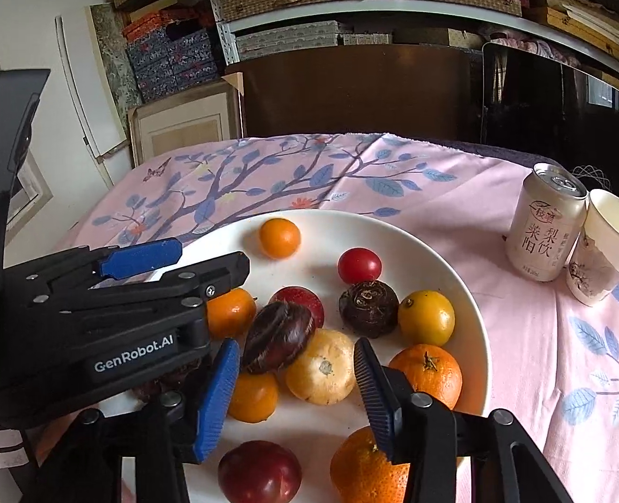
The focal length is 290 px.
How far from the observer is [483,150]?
0.391 m

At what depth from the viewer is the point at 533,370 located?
14.4 centimetres

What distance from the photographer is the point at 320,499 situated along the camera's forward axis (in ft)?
0.358

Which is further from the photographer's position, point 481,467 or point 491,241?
point 491,241

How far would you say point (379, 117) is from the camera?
3.016 feet

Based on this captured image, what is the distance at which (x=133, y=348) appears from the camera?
69 millimetres

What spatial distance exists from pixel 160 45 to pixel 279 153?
1192mm

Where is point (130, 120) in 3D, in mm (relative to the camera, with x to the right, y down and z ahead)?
(-879, -672, 1129)

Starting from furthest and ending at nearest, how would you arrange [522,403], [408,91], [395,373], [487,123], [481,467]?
[408,91] → [487,123] → [522,403] → [395,373] → [481,467]

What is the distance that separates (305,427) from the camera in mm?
146

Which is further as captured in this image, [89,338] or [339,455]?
[339,455]

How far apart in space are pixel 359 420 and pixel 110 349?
138mm

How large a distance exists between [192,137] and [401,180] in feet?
3.462

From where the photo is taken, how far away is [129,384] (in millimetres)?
67

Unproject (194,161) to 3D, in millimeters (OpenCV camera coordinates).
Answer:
(-201, -162, 466)

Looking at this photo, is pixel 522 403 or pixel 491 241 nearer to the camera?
pixel 522 403

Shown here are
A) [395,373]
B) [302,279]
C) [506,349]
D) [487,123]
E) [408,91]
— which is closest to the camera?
[395,373]

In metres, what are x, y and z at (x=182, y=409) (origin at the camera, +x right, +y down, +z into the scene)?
(-0.037, 0.046, 0.069)

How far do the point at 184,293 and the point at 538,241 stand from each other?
0.248m

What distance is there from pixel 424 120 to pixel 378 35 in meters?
0.353

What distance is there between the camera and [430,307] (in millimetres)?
155

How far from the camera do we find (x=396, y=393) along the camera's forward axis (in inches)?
3.15

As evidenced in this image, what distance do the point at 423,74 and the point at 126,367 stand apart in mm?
1034
